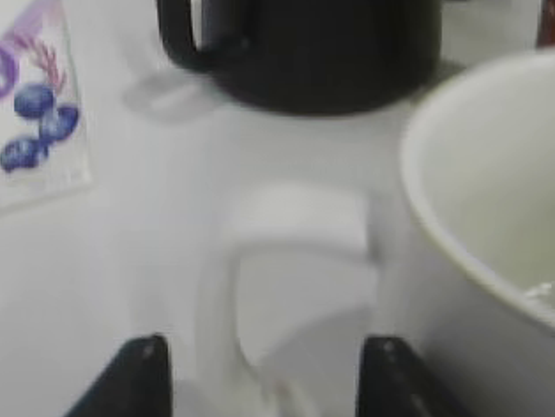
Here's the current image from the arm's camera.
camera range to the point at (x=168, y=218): 25.6 cm
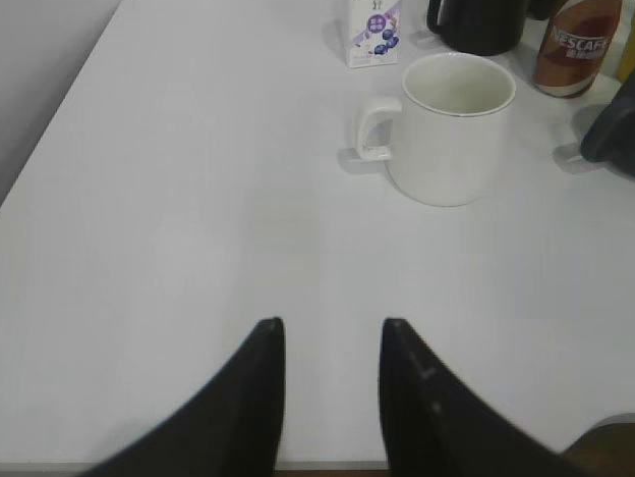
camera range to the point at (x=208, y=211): 39.7 cm
